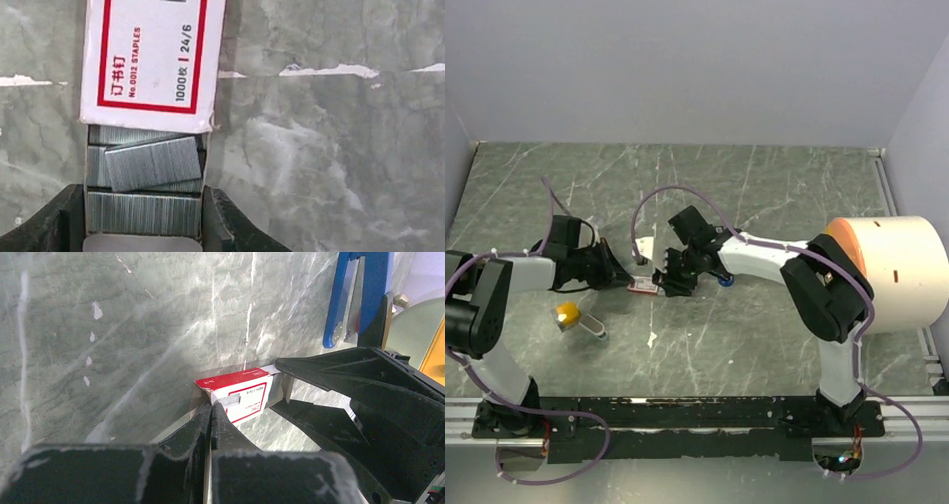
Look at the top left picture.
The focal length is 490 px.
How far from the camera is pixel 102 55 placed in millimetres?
136

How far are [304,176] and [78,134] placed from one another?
72 millimetres

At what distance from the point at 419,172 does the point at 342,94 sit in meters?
0.037

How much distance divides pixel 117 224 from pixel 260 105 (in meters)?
0.057

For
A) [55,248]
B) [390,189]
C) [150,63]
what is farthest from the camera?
[390,189]

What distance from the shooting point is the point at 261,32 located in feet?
0.492

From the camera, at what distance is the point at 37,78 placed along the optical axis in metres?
0.141

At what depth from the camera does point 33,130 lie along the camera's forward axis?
0.471 ft

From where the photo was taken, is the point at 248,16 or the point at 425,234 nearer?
the point at 248,16

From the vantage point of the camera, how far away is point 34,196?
147 mm

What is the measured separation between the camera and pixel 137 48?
13.7 cm

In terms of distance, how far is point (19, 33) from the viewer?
0.138 meters

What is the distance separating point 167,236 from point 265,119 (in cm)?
4.8

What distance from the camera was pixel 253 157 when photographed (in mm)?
156

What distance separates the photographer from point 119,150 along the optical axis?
0.144m

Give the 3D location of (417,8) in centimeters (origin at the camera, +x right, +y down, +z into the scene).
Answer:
(5.8, -3.5, 15.7)

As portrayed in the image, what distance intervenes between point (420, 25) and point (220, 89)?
6.4 centimetres

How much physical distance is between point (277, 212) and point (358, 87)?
0.047 meters

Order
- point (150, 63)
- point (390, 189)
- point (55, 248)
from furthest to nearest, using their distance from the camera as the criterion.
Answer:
point (390, 189) → point (150, 63) → point (55, 248)

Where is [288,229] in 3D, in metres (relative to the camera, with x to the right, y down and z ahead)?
(0.021, 0.033, 0.162)

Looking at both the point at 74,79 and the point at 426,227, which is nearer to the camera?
the point at 74,79

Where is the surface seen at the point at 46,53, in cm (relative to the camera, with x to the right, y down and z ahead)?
(-5.2, -2.1, 14.1)

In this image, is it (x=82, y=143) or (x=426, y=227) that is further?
(x=426, y=227)
